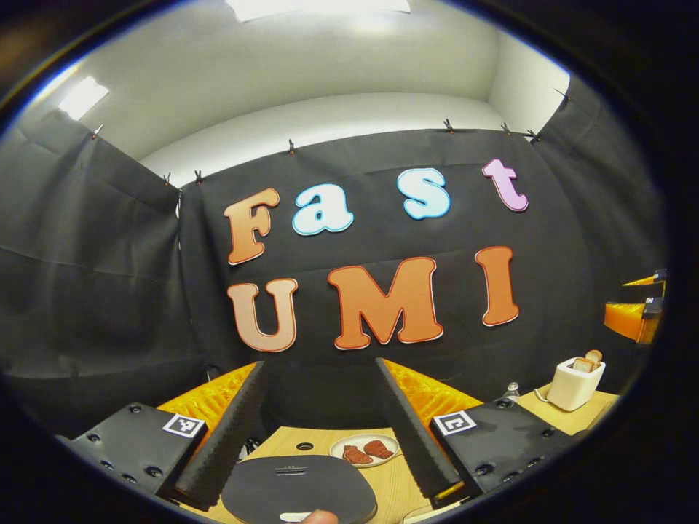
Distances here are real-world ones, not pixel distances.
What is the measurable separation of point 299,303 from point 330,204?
436 millimetres

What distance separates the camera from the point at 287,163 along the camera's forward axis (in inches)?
38.88

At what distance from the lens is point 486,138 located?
820mm

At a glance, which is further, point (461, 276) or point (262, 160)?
point (262, 160)

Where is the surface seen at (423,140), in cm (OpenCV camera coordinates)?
(35.5, -61.9, 88.3)

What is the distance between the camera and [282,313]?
798 millimetres

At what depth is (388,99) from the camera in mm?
1405

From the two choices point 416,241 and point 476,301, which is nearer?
point 476,301

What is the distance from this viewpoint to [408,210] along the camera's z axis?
787mm

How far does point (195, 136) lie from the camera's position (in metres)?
1.565

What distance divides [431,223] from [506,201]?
0.331 meters

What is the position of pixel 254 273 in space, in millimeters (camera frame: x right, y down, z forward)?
(-375, 51, 863)

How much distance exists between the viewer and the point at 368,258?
0.770 m

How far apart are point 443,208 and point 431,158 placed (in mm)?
287

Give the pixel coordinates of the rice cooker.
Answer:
(298,490)

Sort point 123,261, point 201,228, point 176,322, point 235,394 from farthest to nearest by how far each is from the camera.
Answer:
point 201,228
point 176,322
point 123,261
point 235,394

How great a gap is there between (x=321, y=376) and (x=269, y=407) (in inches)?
12.57

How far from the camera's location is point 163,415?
51 millimetres
